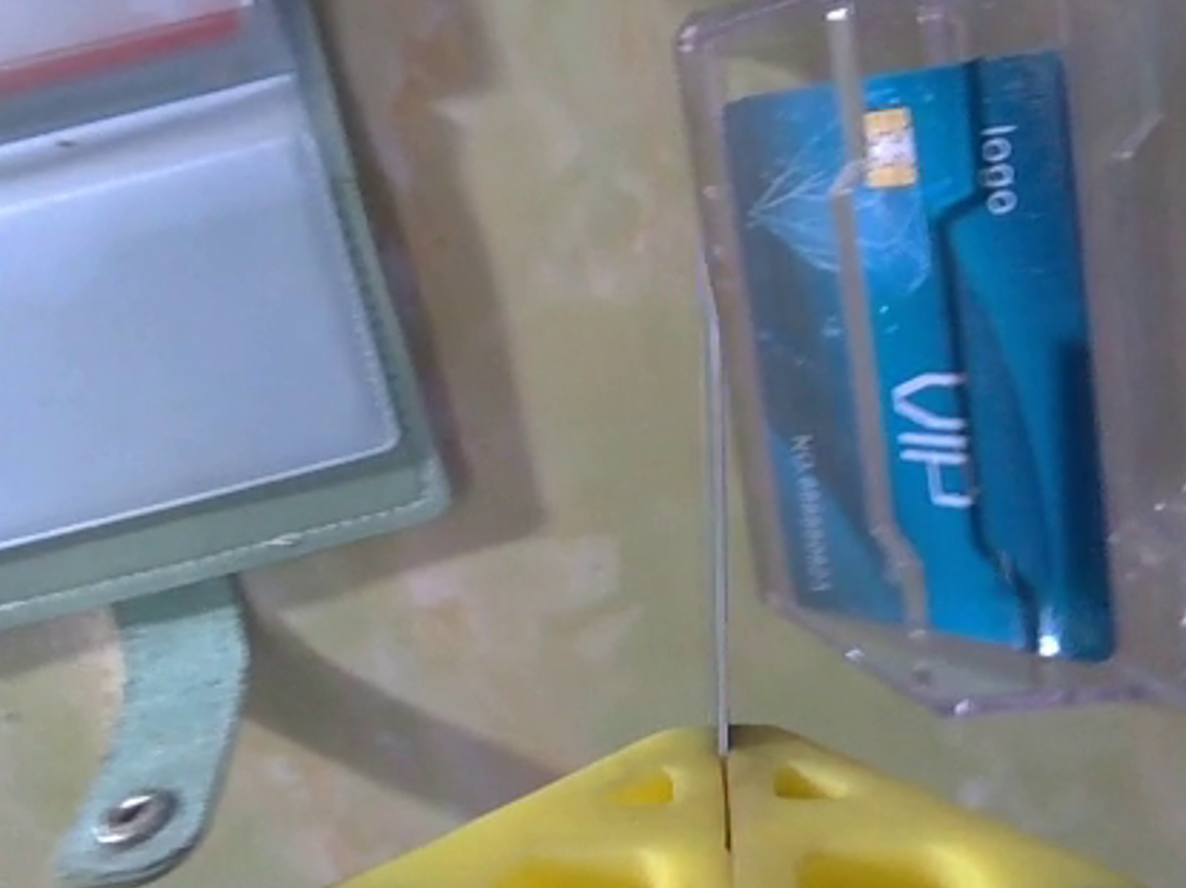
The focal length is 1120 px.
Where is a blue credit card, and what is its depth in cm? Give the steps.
Pixel: (966, 259)
Opposite edges: (890, 77), (949, 632)
Size in the image = √((949 - 890)² + (632 - 77)²) = 558 px
Real size ≈ 8.3 cm
Depth = focal length × real size / size in the image = 1120 × 8.3 / 558 = 16.7 cm
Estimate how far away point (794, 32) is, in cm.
18.3
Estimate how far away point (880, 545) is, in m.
0.175
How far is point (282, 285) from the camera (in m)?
0.177
